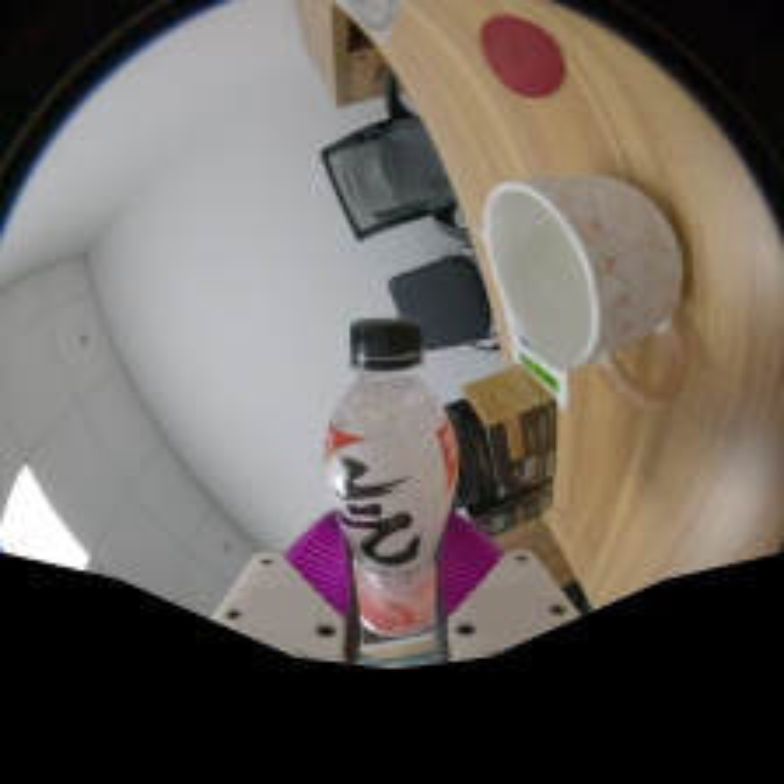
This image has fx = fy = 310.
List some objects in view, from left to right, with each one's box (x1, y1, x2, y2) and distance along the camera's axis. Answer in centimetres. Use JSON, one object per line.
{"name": "black office chair", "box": [322, 70, 469, 242], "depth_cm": 77.9}
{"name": "black office chair", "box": [388, 256, 500, 350], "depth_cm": 121.1}
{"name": "black cardboard box", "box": [462, 364, 556, 500], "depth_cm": 33.1}
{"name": "black cardboard box", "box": [466, 480, 553, 536], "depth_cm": 43.3}
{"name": "white ceramic mug", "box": [483, 175, 682, 406], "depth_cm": 8.0}

